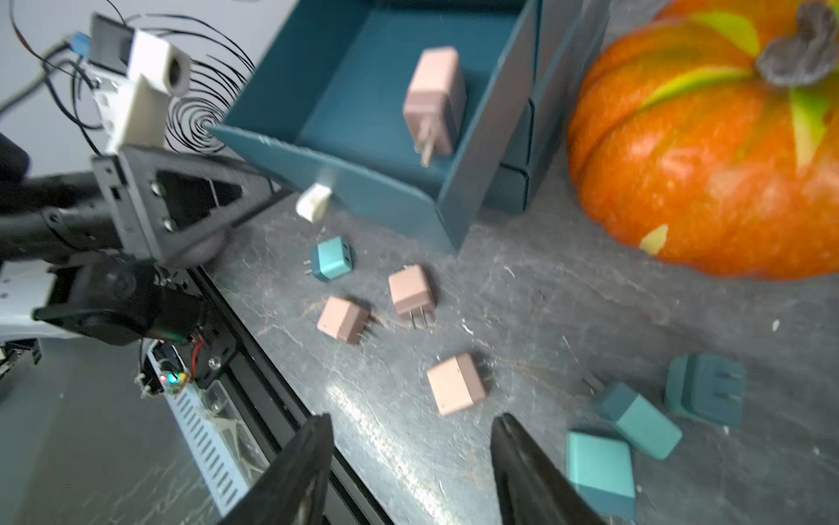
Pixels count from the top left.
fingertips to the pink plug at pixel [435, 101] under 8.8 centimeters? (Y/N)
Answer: N
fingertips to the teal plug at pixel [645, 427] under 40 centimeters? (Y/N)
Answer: Y
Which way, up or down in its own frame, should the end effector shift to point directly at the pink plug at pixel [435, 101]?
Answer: up
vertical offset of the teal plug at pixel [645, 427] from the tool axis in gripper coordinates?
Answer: down: 10.2 centimeters
